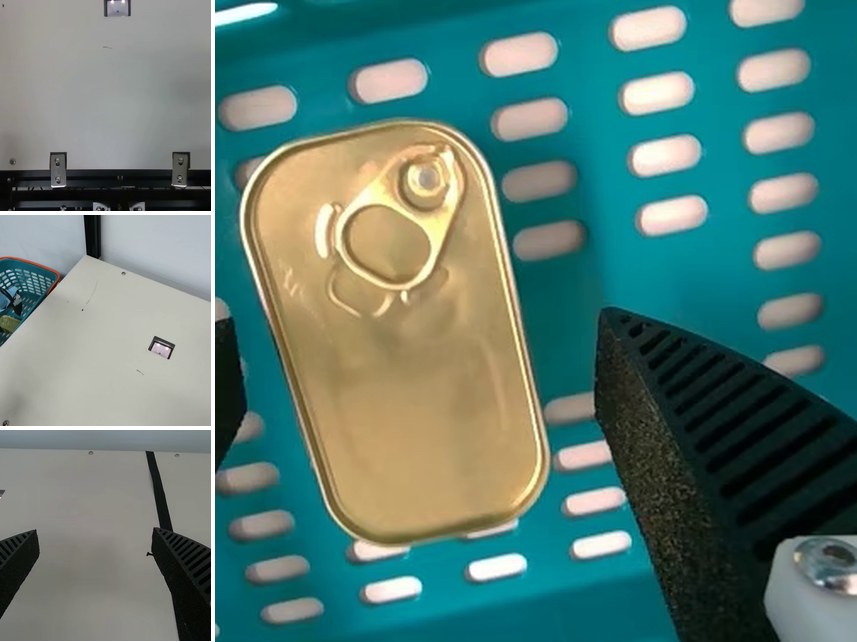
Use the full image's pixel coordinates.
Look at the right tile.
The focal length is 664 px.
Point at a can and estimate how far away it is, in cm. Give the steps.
Location: (408, 407)
Edges: (349, 131), (442, 537)
Apparent size = sqrt((442 - 349)^2 + (537 - 131)^2) = 417 px
Physical size ≈ 10.1 cm
Depth = focal length * physical size / apparent size = 664 * 10.1 / 417 = 16.1 cm
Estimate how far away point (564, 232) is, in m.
0.201
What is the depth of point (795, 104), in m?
0.196
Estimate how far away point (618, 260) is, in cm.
20.5
